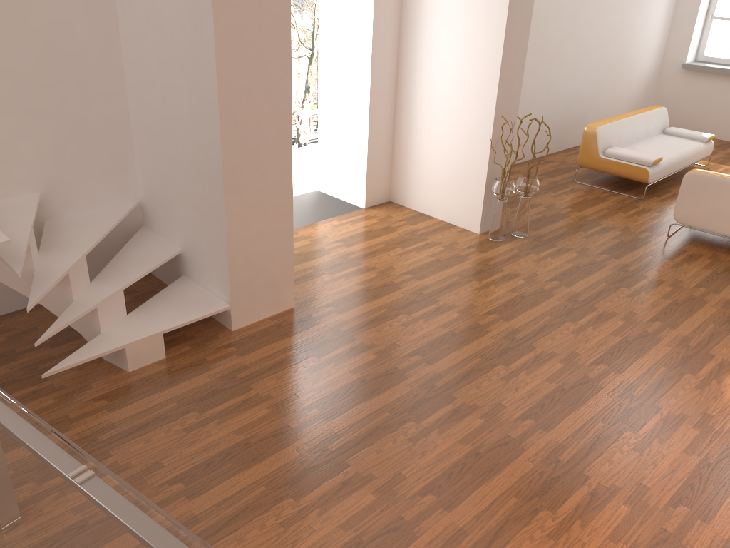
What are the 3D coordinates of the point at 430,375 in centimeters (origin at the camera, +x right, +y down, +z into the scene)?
(38, 59, 368)

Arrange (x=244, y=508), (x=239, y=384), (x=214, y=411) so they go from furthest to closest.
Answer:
1. (x=239, y=384)
2. (x=214, y=411)
3. (x=244, y=508)

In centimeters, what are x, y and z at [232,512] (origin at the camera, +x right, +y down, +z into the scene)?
(-57, 102, 271)

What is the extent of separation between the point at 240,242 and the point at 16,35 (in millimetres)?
1724

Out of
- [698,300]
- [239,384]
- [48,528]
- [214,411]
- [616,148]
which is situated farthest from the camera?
[616,148]

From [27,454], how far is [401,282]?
124 inches

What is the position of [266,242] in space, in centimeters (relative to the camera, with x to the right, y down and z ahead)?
(-62, -20, 398)

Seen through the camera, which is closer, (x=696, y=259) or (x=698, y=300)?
(x=698, y=300)

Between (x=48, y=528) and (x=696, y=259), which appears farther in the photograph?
(x=696, y=259)

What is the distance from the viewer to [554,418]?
3.37 meters

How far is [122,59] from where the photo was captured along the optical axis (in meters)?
4.08

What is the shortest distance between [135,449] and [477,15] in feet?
13.4

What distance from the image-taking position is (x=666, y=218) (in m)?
6.25

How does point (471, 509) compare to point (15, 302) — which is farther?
point (15, 302)

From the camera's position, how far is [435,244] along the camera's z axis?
17.8 ft

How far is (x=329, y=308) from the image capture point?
4.35 m

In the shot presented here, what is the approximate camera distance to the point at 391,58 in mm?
5732

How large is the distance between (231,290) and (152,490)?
1.41 m

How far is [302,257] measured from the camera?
5079 mm

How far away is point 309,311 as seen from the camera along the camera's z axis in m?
4.30

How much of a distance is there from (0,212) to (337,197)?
3342 millimetres

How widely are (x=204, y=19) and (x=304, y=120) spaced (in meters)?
4.76

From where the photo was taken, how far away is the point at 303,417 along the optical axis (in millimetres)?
3297
